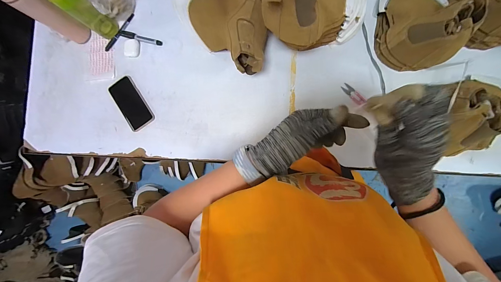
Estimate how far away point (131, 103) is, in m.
0.674
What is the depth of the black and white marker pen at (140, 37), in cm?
68.8
